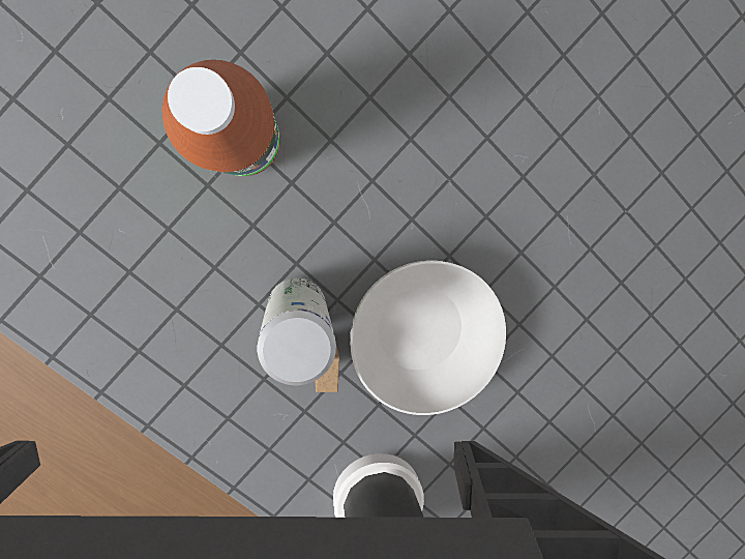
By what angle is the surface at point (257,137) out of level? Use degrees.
approx. 64°
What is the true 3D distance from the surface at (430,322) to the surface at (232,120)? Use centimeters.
approx. 28.2 cm
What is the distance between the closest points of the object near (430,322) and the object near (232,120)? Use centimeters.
approx. 13.4 cm
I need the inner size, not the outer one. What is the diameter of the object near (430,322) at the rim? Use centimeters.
approx. 13.9 cm
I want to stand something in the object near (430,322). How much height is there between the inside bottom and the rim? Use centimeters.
approx. 3.6 cm
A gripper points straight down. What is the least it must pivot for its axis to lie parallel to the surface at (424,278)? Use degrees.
approx. 60°
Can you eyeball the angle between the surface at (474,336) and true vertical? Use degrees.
approx. 58°
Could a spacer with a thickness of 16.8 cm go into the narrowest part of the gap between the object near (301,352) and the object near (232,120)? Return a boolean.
false
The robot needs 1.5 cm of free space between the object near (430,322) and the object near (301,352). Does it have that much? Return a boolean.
true
